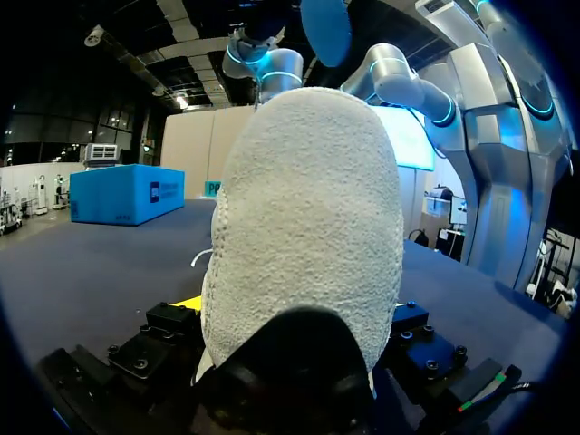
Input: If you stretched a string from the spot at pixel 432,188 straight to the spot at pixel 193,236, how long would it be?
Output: Roughly 321.5 centimeters in a straight line.
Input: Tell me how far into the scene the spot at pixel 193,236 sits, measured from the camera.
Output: That's 31.8 centimeters.
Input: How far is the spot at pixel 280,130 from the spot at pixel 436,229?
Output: It's about 301.3 centimeters.
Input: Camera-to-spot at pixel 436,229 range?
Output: That's 217.2 centimeters.
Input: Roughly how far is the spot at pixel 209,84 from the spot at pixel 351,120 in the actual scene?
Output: ~606.3 centimeters
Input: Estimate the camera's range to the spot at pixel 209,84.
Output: Somewhere near 410.7 centimeters.
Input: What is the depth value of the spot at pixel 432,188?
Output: About 235.2 centimeters from the camera.
